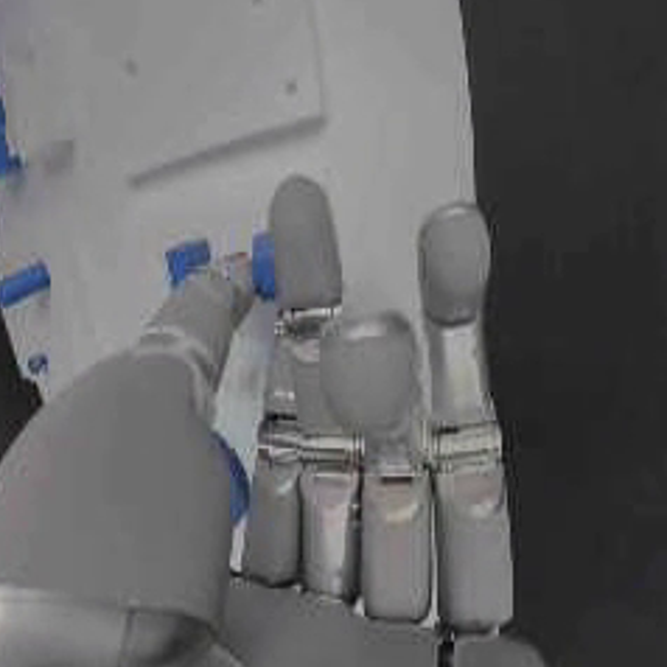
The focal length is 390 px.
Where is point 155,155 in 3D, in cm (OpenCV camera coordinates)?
(-8.0, -6.9, 15.8)

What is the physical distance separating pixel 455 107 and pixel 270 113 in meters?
0.066

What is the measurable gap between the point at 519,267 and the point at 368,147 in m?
0.063

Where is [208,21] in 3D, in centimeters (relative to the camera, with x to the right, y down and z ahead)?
(-4.4, -10.2, 12.9)

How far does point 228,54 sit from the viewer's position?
0.132 m

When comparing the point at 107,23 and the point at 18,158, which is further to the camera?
the point at 18,158

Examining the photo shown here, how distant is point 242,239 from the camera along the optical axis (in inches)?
6.30

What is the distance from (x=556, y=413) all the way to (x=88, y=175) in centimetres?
25.3

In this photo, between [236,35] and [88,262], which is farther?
[88,262]

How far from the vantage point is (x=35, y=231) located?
0.733 feet

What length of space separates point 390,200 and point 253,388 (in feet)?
0.326

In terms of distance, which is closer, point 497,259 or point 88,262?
point 497,259

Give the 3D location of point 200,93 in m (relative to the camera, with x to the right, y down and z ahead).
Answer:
(-0.051, -0.082, 0.141)

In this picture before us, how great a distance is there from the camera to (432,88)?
118 millimetres

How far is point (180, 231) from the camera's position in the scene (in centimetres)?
17.2

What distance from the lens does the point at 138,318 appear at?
20.4 centimetres

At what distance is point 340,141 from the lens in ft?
0.443

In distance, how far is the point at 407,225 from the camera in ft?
0.449

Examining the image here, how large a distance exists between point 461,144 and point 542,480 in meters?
0.112

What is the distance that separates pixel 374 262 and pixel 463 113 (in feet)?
0.177

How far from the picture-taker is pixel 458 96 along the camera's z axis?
0.382 feet
